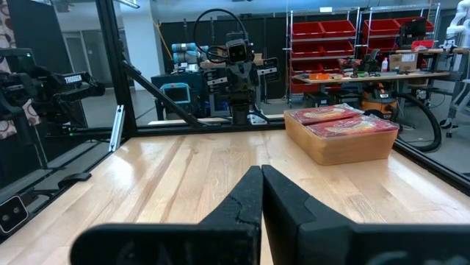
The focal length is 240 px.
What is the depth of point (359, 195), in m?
0.399
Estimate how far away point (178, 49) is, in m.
2.655
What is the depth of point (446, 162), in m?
2.160
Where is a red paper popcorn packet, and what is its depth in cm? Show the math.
Position in the image: (363, 124)
Edge pixels: (310, 129), (390, 122)
Size in the image = √((390 - 310)² + (129 - 122)²) = 80 px
Physical size ≈ 18.1 cm
Depth = focal length · physical size / size in the image = 240 · 18.1 / 80 = 54.3 cm
